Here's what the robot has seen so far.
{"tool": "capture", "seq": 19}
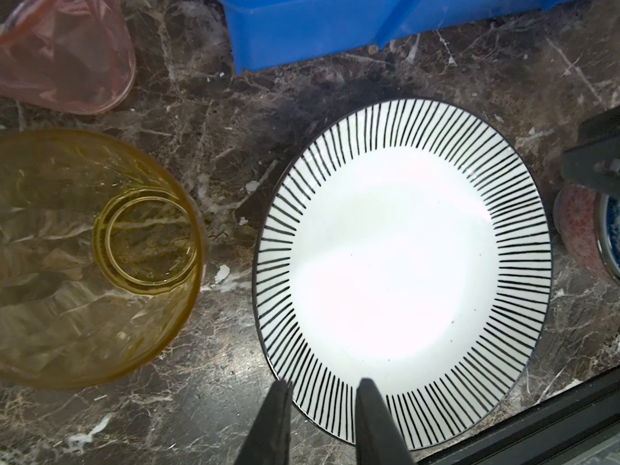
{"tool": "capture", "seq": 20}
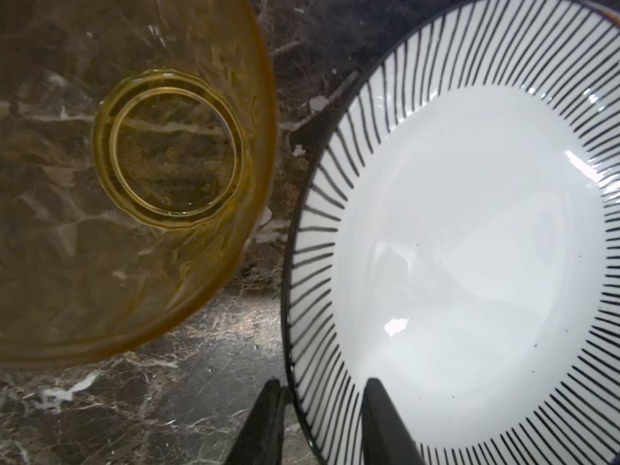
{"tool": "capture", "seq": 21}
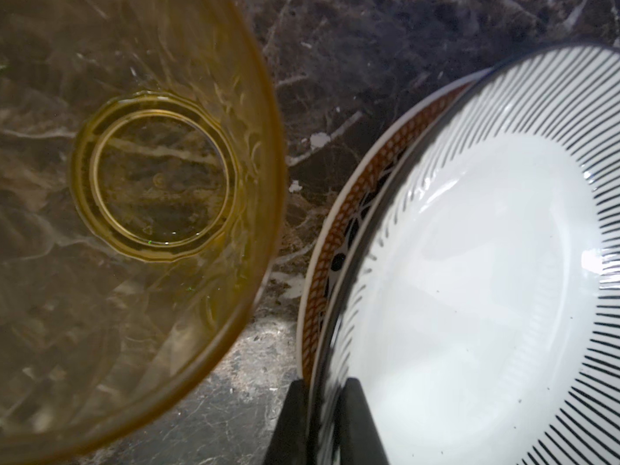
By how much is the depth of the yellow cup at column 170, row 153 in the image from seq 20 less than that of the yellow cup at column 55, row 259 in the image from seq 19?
4.4 cm

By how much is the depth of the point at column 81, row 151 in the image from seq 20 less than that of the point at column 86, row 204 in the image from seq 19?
5.0 cm

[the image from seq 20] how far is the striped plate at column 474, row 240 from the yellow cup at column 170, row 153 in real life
14.7 cm

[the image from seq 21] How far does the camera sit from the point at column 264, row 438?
15.4 cm

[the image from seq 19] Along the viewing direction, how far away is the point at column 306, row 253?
18.7 cm

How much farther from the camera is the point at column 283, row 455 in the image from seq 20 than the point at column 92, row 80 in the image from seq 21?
5.2 cm

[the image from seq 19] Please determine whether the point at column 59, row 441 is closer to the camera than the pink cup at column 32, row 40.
no

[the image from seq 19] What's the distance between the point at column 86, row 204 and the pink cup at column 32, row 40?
9.9 cm

